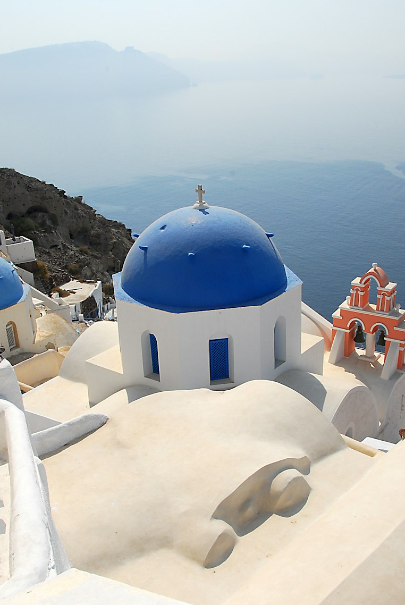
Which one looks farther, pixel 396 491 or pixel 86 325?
pixel 86 325

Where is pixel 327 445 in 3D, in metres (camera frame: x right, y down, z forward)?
(2.04, 2.35, 8.98)

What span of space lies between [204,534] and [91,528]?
4.87 feet

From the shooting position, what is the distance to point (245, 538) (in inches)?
287

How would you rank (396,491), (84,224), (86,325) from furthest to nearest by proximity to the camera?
(84,224), (86,325), (396,491)

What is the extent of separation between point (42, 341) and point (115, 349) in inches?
212

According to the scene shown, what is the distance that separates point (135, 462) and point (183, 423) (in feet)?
3.36

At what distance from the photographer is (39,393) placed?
1443 centimetres

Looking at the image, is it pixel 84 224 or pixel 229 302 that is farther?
pixel 84 224

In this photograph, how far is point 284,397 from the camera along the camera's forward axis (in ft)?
30.8

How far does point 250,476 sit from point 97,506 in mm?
2120

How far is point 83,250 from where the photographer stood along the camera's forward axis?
55.3 meters

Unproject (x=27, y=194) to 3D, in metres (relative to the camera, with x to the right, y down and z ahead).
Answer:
(-16.73, -10.25, 53.92)

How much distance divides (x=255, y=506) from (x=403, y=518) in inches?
95.5

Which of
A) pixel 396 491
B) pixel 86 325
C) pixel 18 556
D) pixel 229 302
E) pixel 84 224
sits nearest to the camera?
pixel 18 556

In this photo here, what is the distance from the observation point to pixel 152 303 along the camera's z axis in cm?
1188

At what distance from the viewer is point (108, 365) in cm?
1306

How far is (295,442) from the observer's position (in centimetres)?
865

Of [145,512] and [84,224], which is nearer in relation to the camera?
[145,512]

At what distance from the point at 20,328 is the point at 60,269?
30.7 metres

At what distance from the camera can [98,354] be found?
14.2 m

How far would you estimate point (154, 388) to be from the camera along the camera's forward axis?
40.1 ft

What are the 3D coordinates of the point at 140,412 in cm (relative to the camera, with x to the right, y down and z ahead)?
(-107, 187, 943)
